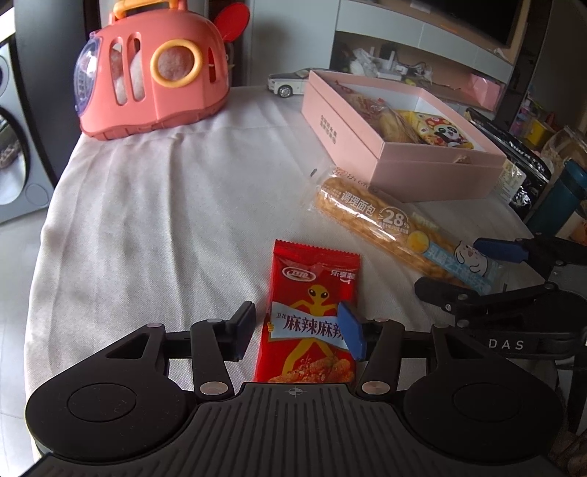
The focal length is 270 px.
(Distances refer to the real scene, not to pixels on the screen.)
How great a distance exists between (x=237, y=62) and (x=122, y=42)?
1.261 metres

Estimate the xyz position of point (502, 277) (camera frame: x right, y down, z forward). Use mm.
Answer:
(200, 34, 205)

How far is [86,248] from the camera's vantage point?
0.182m

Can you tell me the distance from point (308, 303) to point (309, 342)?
2.8 centimetres

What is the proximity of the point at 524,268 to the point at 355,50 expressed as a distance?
1755mm

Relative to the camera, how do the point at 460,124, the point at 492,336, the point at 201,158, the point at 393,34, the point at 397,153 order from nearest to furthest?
the point at 492,336
the point at 397,153
the point at 201,158
the point at 460,124
the point at 393,34

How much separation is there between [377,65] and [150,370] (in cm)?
204.1

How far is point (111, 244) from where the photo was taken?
18.8 centimetres

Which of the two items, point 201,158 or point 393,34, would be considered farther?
point 393,34

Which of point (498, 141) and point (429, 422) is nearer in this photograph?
point (429, 422)

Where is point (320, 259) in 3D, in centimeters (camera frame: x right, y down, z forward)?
(1.9, 1.2, 19.1)

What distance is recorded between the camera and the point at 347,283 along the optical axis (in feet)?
0.601

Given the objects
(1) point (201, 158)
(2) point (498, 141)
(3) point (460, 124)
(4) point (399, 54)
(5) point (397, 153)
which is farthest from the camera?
(4) point (399, 54)

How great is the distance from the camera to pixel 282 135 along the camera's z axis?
1.023ft

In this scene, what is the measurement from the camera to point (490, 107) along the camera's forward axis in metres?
1.727

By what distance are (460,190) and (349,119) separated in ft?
0.484

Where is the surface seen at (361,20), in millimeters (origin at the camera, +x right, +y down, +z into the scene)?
(365, -1193, 1084)

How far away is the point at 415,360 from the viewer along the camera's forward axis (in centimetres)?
15.0

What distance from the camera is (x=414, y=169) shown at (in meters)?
0.223

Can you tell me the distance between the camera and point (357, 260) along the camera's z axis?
0.198 metres

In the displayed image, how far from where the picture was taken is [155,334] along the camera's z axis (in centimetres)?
8.2

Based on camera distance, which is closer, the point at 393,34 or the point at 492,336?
the point at 492,336

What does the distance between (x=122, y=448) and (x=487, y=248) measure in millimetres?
274
